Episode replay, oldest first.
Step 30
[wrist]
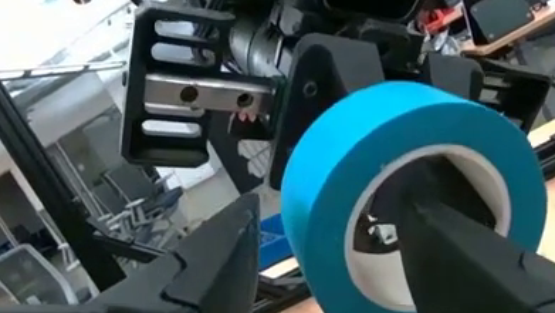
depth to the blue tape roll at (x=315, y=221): 0.10 meters.
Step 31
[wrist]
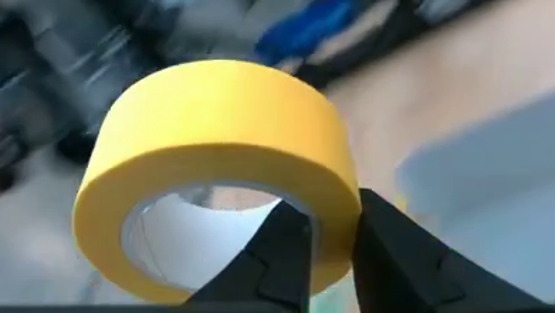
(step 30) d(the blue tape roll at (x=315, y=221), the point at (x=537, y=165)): 0.05 meters.
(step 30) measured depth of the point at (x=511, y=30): 2.03 meters.
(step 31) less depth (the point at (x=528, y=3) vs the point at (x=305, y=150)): The point at (x=305, y=150).
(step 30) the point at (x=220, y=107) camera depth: 0.17 meters.
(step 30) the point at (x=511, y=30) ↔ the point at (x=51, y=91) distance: 4.35 meters.
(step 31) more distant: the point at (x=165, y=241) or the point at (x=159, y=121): The point at (x=165, y=241).
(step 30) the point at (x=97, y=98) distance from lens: 4.79 meters.
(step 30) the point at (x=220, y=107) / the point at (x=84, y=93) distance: 5.06 meters.
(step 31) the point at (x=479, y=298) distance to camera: 0.06 meters.
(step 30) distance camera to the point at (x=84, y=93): 4.77 meters.
